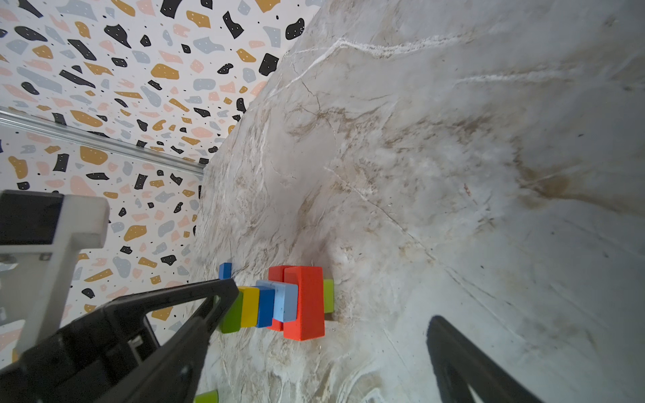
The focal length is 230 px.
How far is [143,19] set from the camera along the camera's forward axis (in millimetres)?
431

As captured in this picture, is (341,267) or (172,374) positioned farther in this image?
(341,267)

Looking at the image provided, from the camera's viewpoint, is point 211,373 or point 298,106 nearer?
point 298,106

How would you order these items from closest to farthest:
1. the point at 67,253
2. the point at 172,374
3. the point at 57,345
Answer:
the point at 172,374
the point at 57,345
the point at 67,253

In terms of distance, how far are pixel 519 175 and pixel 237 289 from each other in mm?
214

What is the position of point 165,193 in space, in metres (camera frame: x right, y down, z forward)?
(-0.541, -0.019, 0.802)

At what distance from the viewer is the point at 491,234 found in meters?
0.145

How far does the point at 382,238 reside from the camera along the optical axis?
206 millimetres

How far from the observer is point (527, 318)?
4.94 inches

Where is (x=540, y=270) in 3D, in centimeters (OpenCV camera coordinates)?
(12.3, 3.7, 12.5)

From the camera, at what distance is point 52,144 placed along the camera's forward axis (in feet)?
2.147

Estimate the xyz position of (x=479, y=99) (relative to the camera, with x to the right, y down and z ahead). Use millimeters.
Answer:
(118, -69, 166)

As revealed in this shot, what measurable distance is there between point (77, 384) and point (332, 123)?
0.962ft

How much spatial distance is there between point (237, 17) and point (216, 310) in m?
0.490

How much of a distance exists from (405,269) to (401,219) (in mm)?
39

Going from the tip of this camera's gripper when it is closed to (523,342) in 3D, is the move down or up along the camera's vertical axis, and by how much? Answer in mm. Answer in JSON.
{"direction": "down", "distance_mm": 24}

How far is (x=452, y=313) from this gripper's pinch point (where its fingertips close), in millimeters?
112

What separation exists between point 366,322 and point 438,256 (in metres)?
0.085

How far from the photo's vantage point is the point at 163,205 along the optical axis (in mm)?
788

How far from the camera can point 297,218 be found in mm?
316

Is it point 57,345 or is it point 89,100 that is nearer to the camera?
point 57,345

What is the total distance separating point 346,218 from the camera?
0.245 metres

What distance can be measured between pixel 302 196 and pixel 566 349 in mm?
263

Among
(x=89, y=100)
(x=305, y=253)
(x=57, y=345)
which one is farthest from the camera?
(x=89, y=100)

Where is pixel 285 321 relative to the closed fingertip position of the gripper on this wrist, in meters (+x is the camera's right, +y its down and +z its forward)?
(-0.027, 0.050, 0.104)

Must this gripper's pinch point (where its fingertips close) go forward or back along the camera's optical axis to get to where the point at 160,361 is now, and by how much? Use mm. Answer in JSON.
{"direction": "back", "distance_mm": 25}

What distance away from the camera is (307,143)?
0.334m
